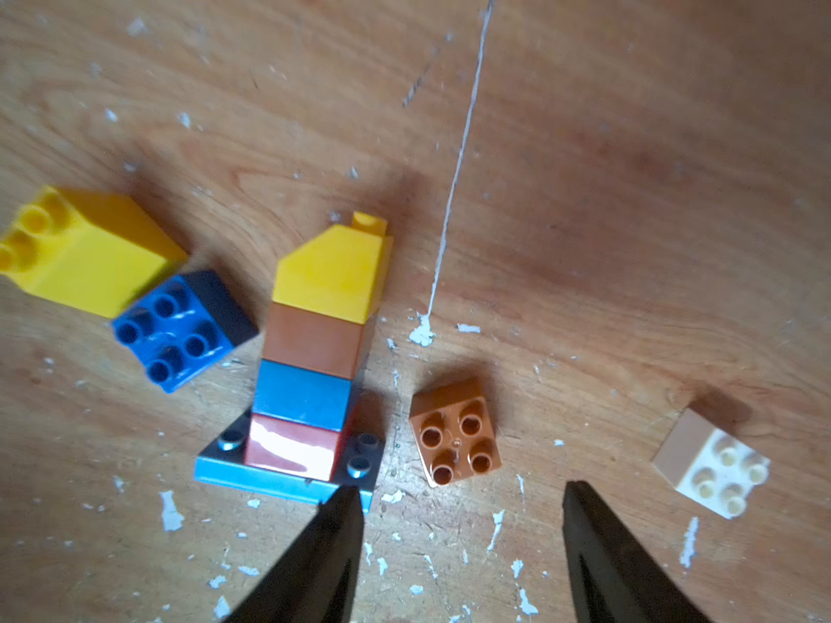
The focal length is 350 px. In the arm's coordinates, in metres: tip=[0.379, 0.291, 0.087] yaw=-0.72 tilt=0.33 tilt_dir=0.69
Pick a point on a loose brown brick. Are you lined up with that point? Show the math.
Loose brown brick: pixel (455, 432)
Going straight down, the gripper lands at: (458, 420)
Gap right in the image ≈ 0.000 m
Gap up in the image ≈ -0.006 m
Image right, in the arm's axes = (cos(yaw), sin(yaw)) = (cos(-0.72), sin(-0.72)) = (0.752, -0.659)
Image up, in the arm's axes = (-sin(yaw), cos(yaw)) = (0.659, 0.752)
Move = gap right × image right + gap up × image up = 0.000 × (0.752, -0.659) + (-0.006) × (0.659, 0.752) = (-0.004, -0.005) m
Target = tip + move = (0.379, 0.291) + (-0.004, -0.005) = (0.375, 0.286) m
Length of the move = √((-0.004)² + (-0.005)²) = 0.006 m
Lined up (within 0.02 m)? 0.006 < 0.02, so yes
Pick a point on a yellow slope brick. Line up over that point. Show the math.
Yellow slope brick: pixel (83, 247)
Going straight down, the gripper lands at: (458, 420)
Gap right in the image ≈ -0.127 m
Gap up in the image ≈ 0.063 m
Image right, in the arm's axes = (cos(yaw), sin(yaw)) = (cos(-0.72), sin(-0.72)) = (0.752, -0.659)
Image up, in the arm's axes = (-sin(yaw), cos(yaw)) = (0.659, 0.752)
Move = gap right × image right + gap up × image up = -0.127 × (0.752, -0.659) + 0.063 × (0.659, 0.752) = (-0.054, 0.131) m
Target = tip + move = (0.379, 0.291) + (-0.054, 0.131) = (0.325, 0.422) m
Length of the move = √((-0.054)² + 0.131²) = 0.142 m
Lined up to begin with (within 0.02 m)? 0.142 ≥ 0.02, so no
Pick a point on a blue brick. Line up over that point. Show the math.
Blue brick: pixel (183, 329)
Going straight down, the gripper lands at: (458, 420)
Gap right in the image ≈ -0.103 m
Gap up in the image ≈ 0.034 m
Image right, in the arm's axes = (cos(yaw), sin(yaw)) = (cos(-0.72), sin(-0.72)) = (0.752, -0.659)
Image up, in the arm's axes = (-sin(yaw), cos(yaw)) = (0.659, 0.752)
Move = gap right × image right + gap up × image up = -0.103 × (0.752, -0.659) + 0.034 × (0.659, 0.752) = (-0.055, 0.093) m
Target = tip + move = (0.379, 0.291) + (-0.055, 0.093) = (0.324, 0.384) m
Length of the move = √((-0.055)² + 0.093²) = 0.108 m
Lined up to begin with (within 0.02 m)? 0.108 ≥ 0.02, so no
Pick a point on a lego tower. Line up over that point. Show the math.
Lego tower: pixel (311, 354)
Going straight down, the gripper lands at: (458, 420)
Gap right in the image ≈ -0.052 m
Gap up in the image ≈ 0.029 m
Image right, in the arm's axes = (cos(yaw), sin(yaw)) = (cos(-0.72), sin(-0.72)) = (0.752, -0.659)
Image up, in the arm's axes = (-sin(yaw), cos(yaw)) = (0.659, 0.752)
Move = gap right × image right + gap up × image up = -0.052 × (0.752, -0.659) + 0.029 × (0.659, 0.752) = (-0.020, 0.056) m
Target = tip + move = (0.379, 0.291) + (-0.020, 0.056) = (0.359, 0.347) m
Length of the move = √((-0.020)² + 0.056²) = 0.059 m
Lined up to begin with (within 0.02 m)? 0.059 ≥ 0.02, so no
